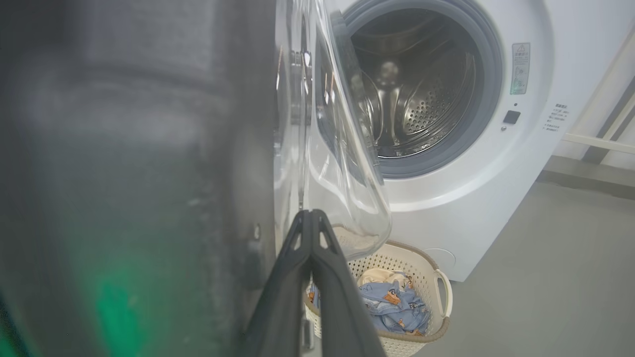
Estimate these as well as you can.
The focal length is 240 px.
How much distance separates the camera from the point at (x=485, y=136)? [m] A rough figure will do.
0.45 m.
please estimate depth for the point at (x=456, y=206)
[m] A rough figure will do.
0.52 m.
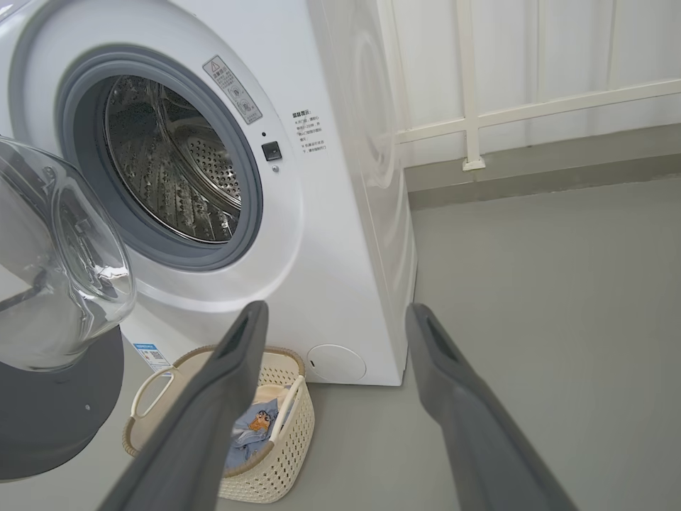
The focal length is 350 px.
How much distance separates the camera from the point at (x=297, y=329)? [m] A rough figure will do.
0.59 m.
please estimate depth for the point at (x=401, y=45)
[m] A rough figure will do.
1.10 m.
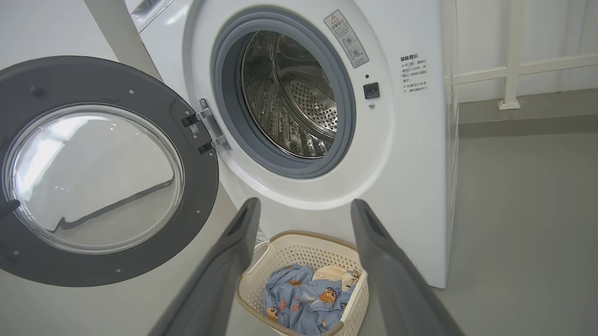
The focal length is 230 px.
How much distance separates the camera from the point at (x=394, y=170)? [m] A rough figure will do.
0.38 m.
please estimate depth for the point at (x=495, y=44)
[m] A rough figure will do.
0.86 m.
